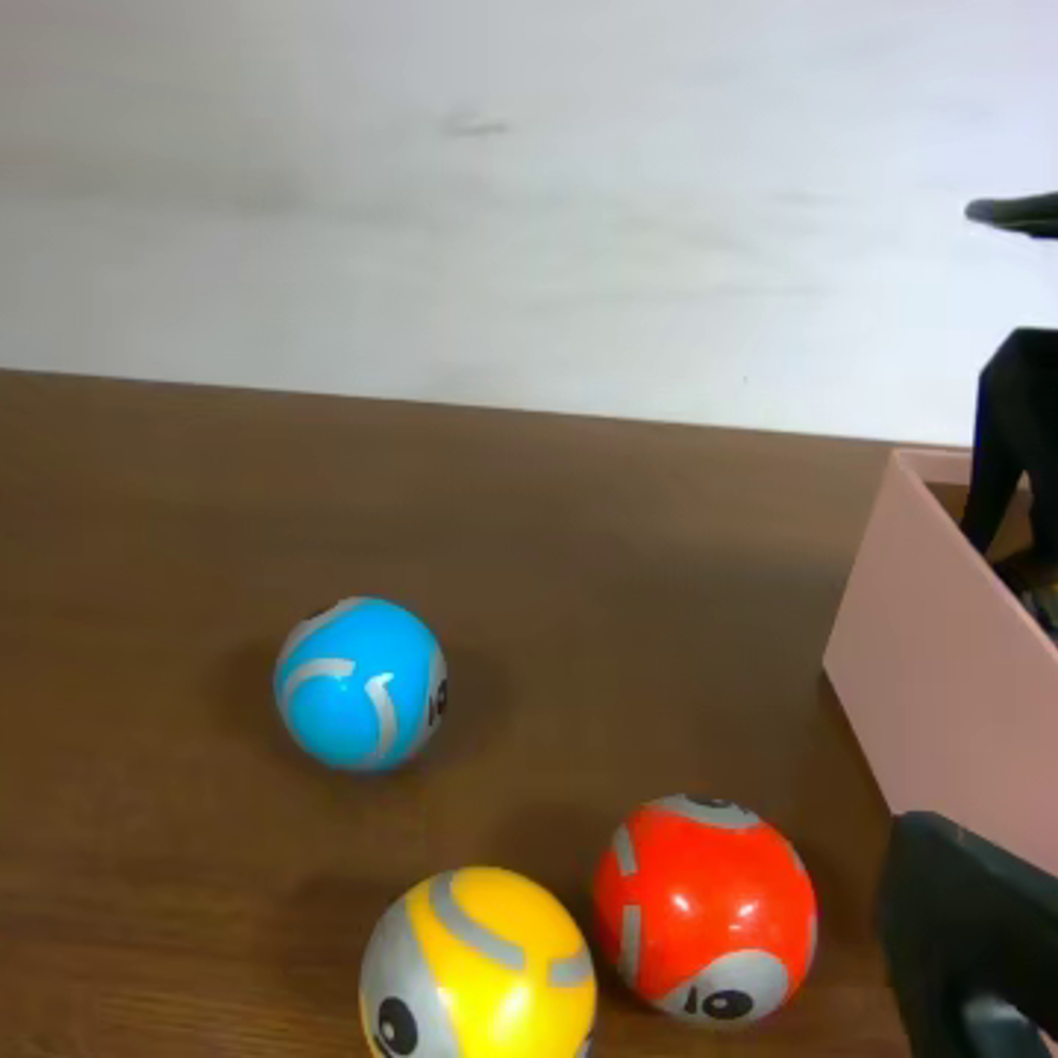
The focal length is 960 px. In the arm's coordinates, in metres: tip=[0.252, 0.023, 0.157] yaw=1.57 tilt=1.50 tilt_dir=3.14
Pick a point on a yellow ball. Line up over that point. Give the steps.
Yellow ball: pixel (477, 988)
Spot straight below the gripper: below the picture
Gap right in the picture ≈ 0.019 m
Gap up in the picture ≈ 0.071 m
Picture right, in the arm's axes = (cos(yaw), sin(yaw)) = (cos(1.57), sin(1.57)) = (0.001, 1.000)
Picture up, in the arm's axes = (-sin(yaw), cos(yaw)) = (-1.000, 0.001)
Move = gap right × picture right + gap up × picture up = 0.019 × (0.001, 1.000) + 0.071 × (-1.000, 0.001) = (-0.071, 0.019) m
Goal = tip + move = (0.252, 0.023) + (-0.071, 0.019) = (0.181, 0.042) m
Distance to move = √((-0.071)² + 0.019²) = 0.073 m
Lined up to begin with (within 0.02 m)? 0.073 ≥ 0.02, so no
